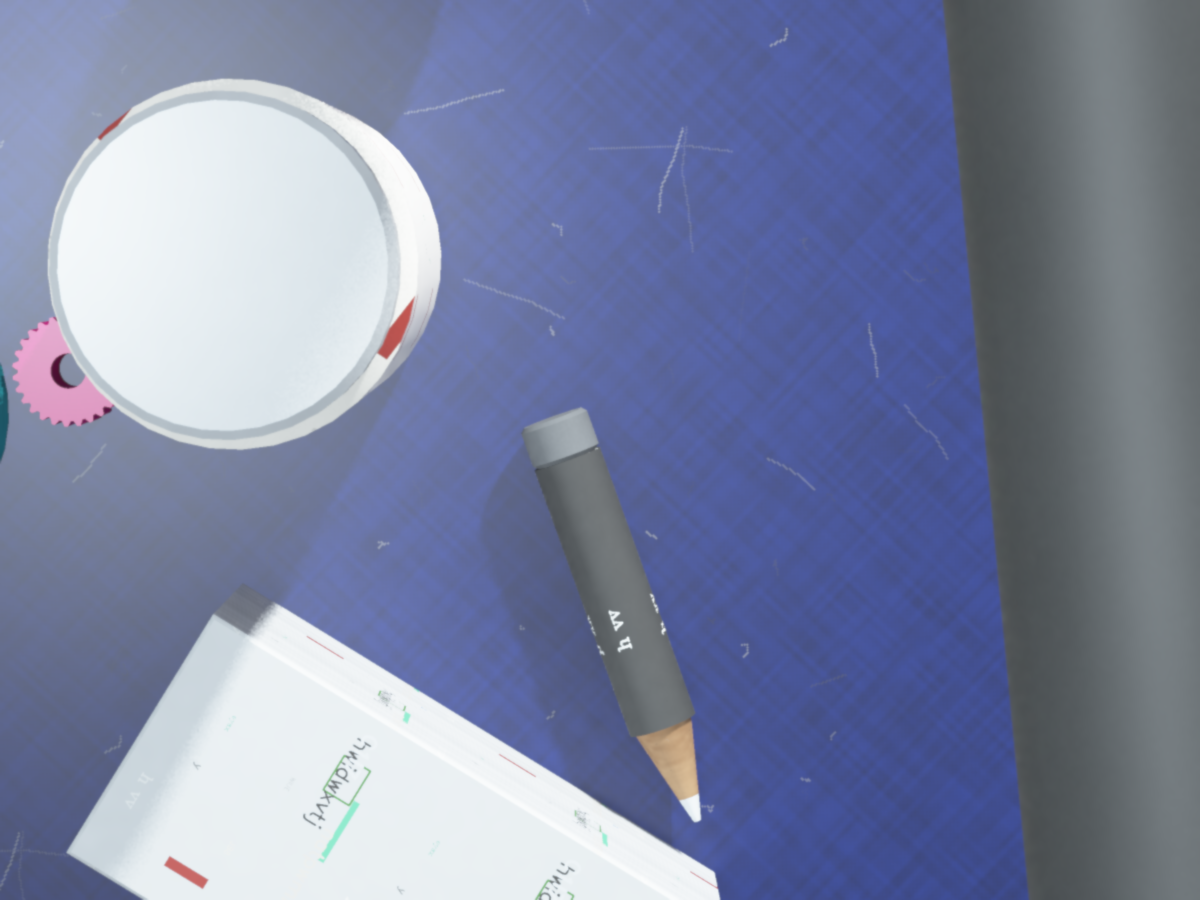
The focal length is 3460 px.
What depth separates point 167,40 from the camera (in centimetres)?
82.3

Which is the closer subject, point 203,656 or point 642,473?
point 203,656

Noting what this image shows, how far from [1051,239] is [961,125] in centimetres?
2.4

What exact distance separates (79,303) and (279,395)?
0.04 m

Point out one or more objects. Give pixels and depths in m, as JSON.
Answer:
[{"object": "marker", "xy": [616, 595], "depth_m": 0.815}]

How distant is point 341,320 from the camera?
27.00 inches

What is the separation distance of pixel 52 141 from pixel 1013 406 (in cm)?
44.8

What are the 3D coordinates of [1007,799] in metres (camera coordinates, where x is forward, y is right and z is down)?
(0.835, 0.098, 0.084)

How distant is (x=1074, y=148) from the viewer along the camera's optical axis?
410mm

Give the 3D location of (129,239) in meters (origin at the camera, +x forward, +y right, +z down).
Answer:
(0.684, -0.093, -0.042)

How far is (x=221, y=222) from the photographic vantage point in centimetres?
68.4

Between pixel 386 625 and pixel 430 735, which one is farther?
pixel 386 625

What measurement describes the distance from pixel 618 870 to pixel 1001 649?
0.401ft

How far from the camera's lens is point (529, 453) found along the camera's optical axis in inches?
32.23

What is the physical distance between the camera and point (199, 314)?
68.6 centimetres

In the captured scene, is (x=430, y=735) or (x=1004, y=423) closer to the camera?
(x=1004, y=423)

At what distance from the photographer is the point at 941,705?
834 millimetres

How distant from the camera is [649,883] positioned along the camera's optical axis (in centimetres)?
76.8
